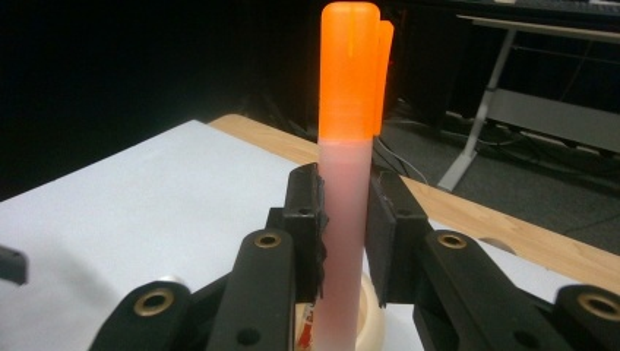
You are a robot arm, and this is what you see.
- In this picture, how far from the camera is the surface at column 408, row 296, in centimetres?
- 8.0 cm
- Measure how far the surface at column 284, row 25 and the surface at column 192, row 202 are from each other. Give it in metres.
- 1.226 m
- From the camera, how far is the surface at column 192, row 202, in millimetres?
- 425 mm
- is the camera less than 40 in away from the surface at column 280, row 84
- Nope
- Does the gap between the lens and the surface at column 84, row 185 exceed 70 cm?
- Nope
